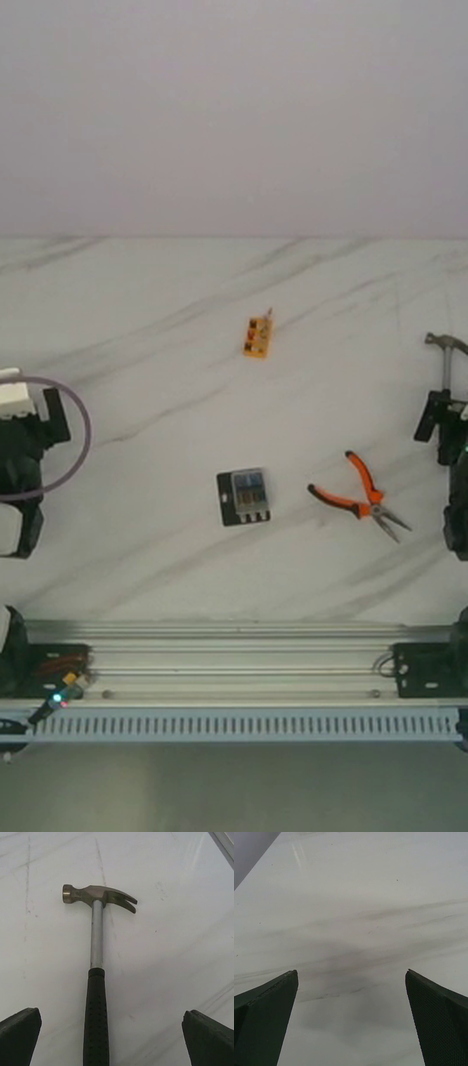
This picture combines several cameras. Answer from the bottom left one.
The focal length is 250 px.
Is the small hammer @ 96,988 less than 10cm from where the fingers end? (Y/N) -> Y
